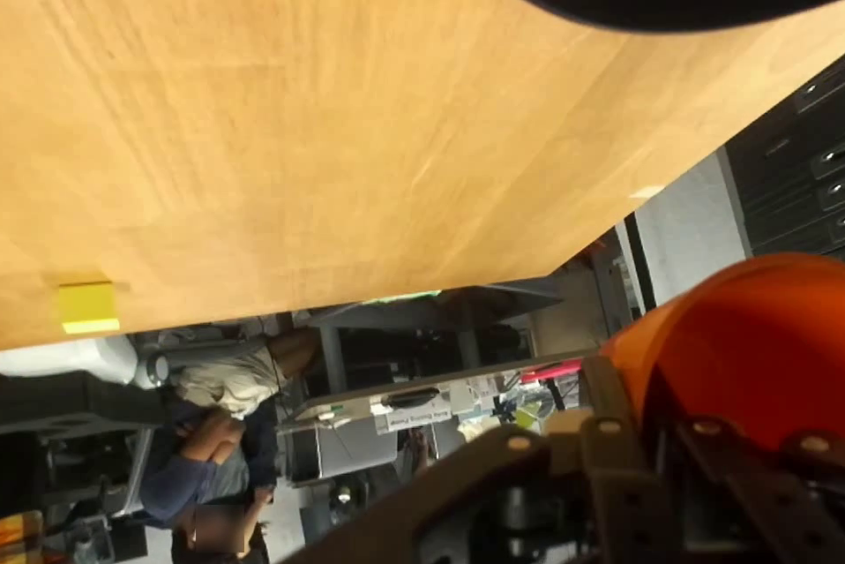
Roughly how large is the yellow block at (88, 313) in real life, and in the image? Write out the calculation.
Physical span ~ 3.7 cm
Edge pixels: (86, 284), (90, 333)
Apparent span = sqrt((90 - 86)**2 + (333 - 284)**2) = 49 px
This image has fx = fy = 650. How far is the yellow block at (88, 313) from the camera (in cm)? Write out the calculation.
Distance = focal length * physical span / apparent span = 650 * 3.7 / 49 = 49.1 cm
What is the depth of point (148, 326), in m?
0.618
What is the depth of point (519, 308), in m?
2.906
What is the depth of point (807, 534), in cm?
8.9
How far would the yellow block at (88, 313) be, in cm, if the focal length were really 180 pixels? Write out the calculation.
Distance = focal length * physical span / apparent span = 180 * 3.7 / 49 = 13.6 cm
